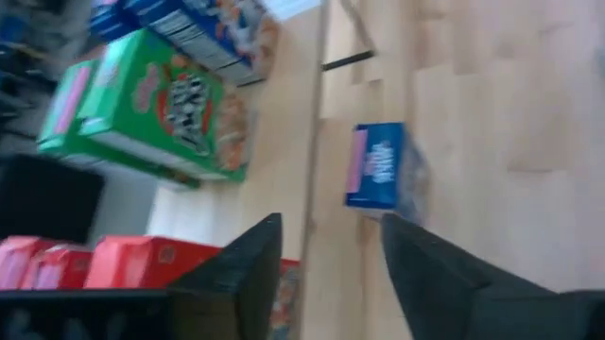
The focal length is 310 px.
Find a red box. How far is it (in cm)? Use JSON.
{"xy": [58, 269], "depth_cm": 15.3}
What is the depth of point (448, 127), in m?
0.342
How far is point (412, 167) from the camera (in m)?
0.265
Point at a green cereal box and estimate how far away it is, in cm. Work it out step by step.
Location: (166, 116)
Endpoints: (97, 76), (249, 134)
Span in the image = sqrt((249 - 97)^2 + (134 - 76)^2) = 163 px
Actual span ≈ 11.9 cm
Depth = focal length * actual span / span in the image = 310 * 11.9 / 163 = 22.6 cm
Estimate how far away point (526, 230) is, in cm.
27.6
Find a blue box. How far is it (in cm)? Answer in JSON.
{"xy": [388, 178], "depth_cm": 23.1}
